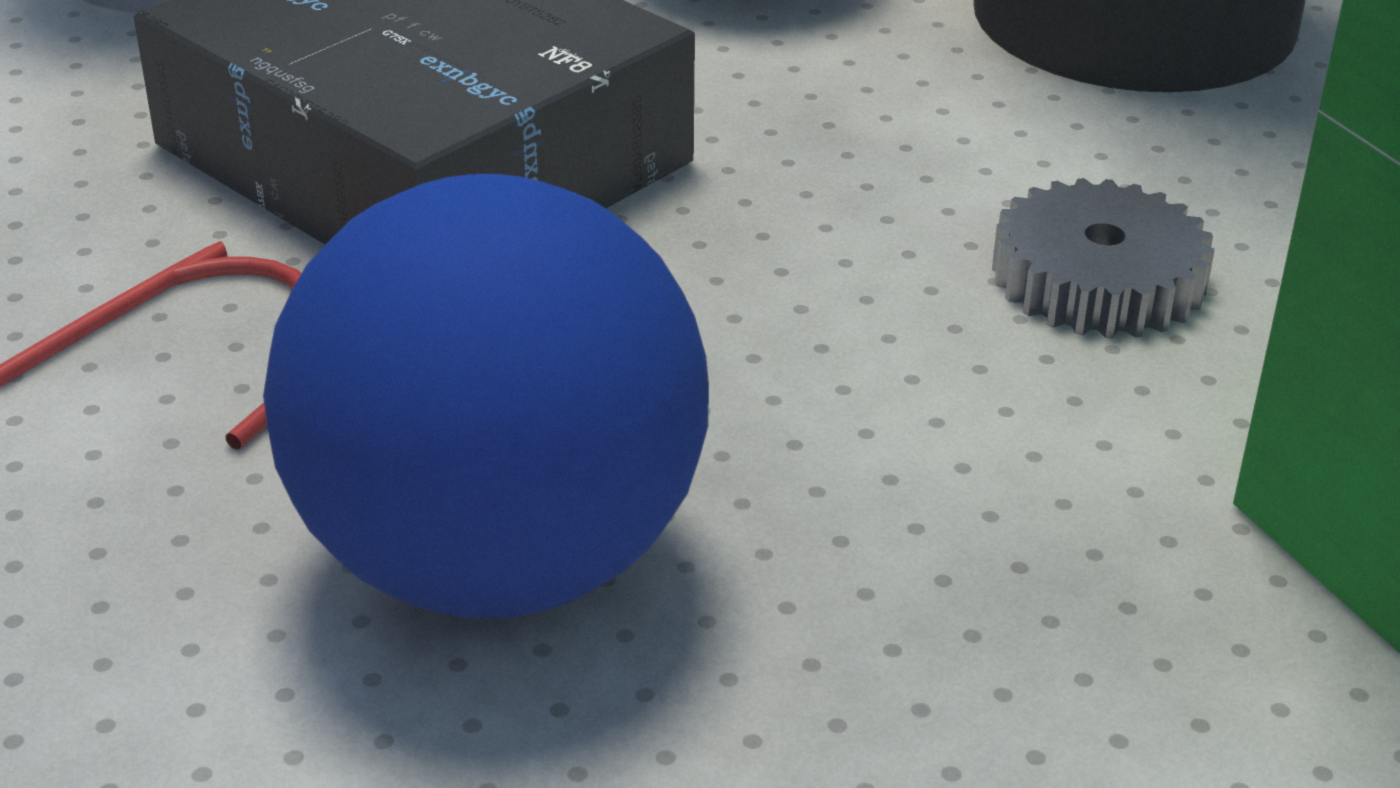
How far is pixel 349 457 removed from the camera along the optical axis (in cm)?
28.5

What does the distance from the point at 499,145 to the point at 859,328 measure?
0.075 metres

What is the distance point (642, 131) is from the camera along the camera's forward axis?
41.5 cm

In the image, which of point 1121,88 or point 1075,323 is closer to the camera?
point 1075,323

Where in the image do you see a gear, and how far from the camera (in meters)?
[1102,257], 0.388 meters

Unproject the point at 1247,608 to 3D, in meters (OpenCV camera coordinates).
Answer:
(0.086, 0.034, 0.326)

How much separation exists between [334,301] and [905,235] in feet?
0.507

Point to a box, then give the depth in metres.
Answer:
(416, 97), 0.390 metres

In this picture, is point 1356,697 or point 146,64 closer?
point 1356,697

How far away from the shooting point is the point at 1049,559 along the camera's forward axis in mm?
335

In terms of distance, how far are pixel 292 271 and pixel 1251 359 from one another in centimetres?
18.0

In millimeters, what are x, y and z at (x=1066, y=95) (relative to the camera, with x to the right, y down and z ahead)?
(81, -66, 458)

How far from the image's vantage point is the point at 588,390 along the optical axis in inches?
11.16

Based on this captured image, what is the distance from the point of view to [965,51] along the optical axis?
1.555 feet

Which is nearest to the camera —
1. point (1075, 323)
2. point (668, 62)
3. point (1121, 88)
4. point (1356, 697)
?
point (1356, 697)

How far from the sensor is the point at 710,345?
38.1 centimetres

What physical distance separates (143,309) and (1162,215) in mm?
195

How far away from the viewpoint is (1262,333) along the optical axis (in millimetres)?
386

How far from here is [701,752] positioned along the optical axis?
0.985 ft
